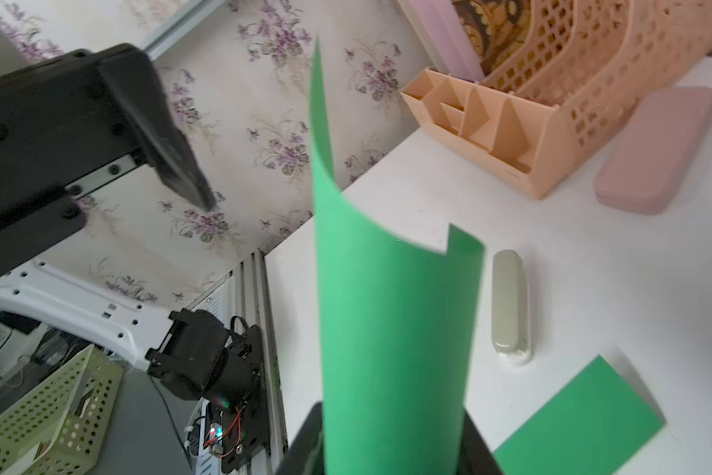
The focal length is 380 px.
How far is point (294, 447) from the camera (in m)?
0.079
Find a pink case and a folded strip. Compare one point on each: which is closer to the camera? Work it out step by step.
Pink case: pixel (653, 151), depth ≈ 40.5 cm
Folded strip: pixel (578, 431), depth ≈ 30.0 cm
Comparison: 30.0 < 40.5
Closer: folded strip
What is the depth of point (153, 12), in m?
0.590
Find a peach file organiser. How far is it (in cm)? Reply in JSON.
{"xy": [595, 19], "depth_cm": 50.9}
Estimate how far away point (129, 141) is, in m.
0.195
